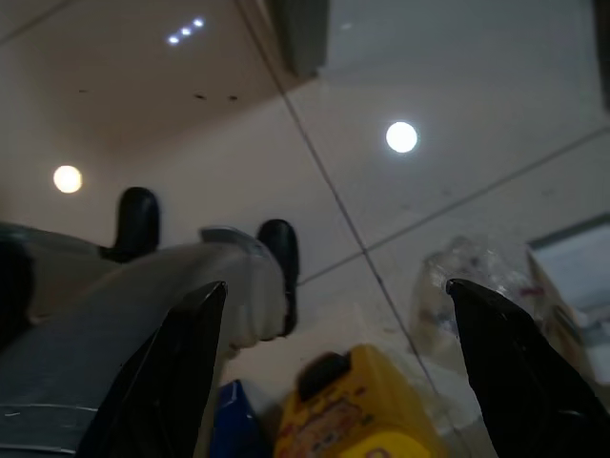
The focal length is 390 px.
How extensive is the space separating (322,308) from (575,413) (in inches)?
23.36

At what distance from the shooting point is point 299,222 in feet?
2.096

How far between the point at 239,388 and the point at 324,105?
0.494 metres

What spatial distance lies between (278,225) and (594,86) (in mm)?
526

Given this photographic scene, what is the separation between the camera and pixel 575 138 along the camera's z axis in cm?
59.3

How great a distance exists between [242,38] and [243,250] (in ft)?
1.475

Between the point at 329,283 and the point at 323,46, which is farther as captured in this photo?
the point at 329,283

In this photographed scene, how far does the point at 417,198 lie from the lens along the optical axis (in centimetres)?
61.8

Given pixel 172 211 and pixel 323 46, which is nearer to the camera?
pixel 323 46

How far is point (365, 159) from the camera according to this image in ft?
2.034

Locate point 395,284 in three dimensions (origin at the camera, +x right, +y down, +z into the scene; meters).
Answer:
(0.152, 0.105, 0.632)

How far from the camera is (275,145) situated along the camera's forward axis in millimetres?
625

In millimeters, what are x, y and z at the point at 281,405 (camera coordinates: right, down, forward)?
(-36, 319, 662)

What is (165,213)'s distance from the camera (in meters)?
0.643

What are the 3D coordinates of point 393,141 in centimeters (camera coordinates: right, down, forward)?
(14.4, -12.5, 61.3)

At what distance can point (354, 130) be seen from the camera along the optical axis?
61.5cm

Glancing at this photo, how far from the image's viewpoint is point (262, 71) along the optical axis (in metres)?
0.610

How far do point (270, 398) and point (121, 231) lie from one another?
1.227 ft

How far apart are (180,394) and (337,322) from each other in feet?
1.931

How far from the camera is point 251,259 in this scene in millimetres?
286
